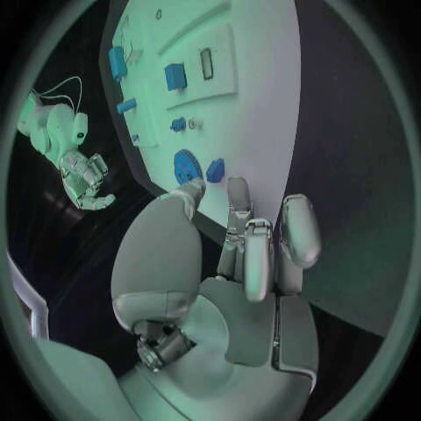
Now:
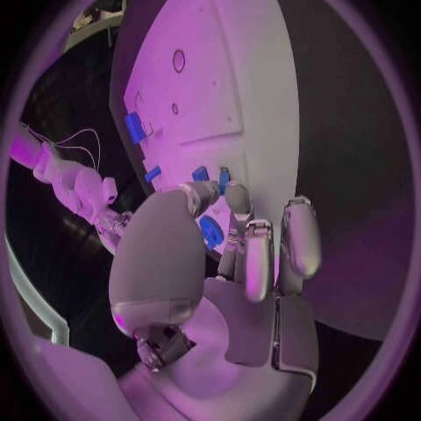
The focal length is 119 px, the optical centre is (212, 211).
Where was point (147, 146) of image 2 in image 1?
[127, 82]
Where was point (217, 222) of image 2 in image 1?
[194, 155]
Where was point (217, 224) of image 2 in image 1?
[194, 159]
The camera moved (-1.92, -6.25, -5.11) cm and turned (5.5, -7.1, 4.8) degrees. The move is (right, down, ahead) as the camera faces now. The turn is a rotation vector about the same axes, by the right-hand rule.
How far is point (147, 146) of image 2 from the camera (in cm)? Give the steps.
Match in image 1: (127, 82)
Lens distortion: too large to triangulate
Depth by eye ≈ 25.6 cm
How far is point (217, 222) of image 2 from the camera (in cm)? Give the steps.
Match in image 1: (194, 155)
Lens distortion: too large to triangulate
Depth by eye ≈ 22.1 cm
